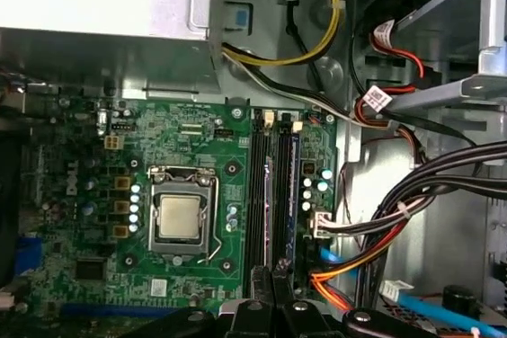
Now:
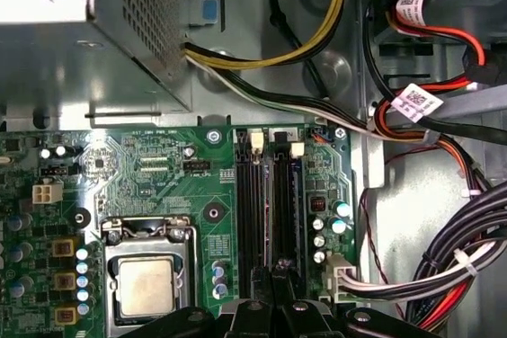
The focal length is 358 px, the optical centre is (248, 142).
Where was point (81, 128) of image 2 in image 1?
[138, 97]
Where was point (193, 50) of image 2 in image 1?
[228, 48]
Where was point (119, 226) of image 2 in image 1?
[162, 172]
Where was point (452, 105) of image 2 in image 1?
[398, 101]
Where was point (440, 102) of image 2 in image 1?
[390, 98]
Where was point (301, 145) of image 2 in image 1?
[300, 123]
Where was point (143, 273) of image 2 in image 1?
[177, 207]
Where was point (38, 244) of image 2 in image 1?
[102, 179]
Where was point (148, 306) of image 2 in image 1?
[179, 230]
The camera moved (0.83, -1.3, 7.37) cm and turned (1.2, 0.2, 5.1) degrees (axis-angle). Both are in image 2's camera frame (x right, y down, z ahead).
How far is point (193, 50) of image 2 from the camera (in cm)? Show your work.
Same point in image 1: (228, 48)
Lens distortion: small
Without the rotation = (228, 48) rotated by (-1.2, -0.2, -5.1) degrees = (219, 58)
Shift in x = 219 - 193 = 26 px
Pixels from centre = 219 - 248 = -29 px
Depth = (focal length * move right - pixels from centre * move ahead) / shift = (358 * 0.83 - (-29) * 7.37) / 26 = (297.14 - (-213.73)) / 26 = 510.87 / 26 = 19.6 cm
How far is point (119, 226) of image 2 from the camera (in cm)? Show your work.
Same point in image 1: (162, 172)
Lens distortion: small
Without the rotation = (162, 172) rotated by (-1.2, -0.2, -5.1) degrees = (164, 187)
Shift in x = 164 - 119 = 45 px
Pixels from centre = 164 - 248 = -84 px
Depth = (focal length * move right - pixels from centre * move ahead) / shift = (358 * 0.83 - (-84) * 7.37) / 45 = (297.14 - (-619.08)) / 45 = 916.22 / 45 = 20.4 cm
